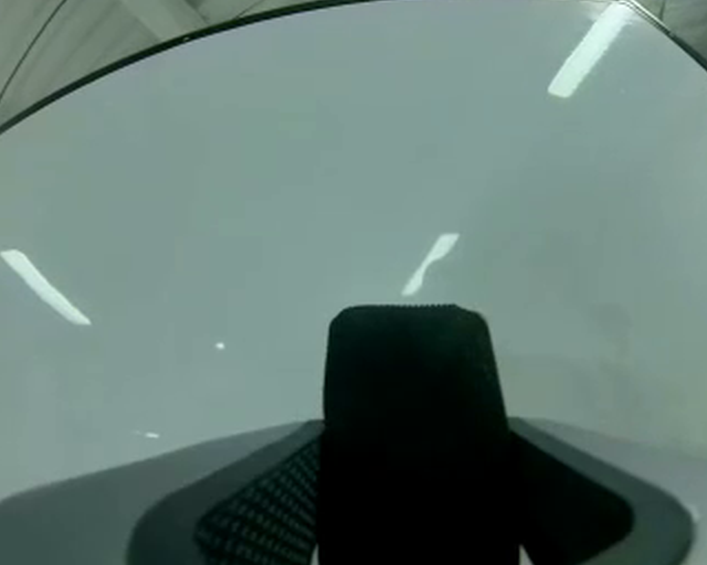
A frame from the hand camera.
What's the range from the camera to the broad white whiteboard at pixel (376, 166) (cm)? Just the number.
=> 16.1
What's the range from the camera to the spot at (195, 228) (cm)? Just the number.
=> 16.1
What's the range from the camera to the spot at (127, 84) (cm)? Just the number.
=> 23.3
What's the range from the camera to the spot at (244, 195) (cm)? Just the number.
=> 16.5
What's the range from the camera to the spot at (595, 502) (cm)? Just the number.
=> 5.9
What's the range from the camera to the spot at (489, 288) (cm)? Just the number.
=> 12.9
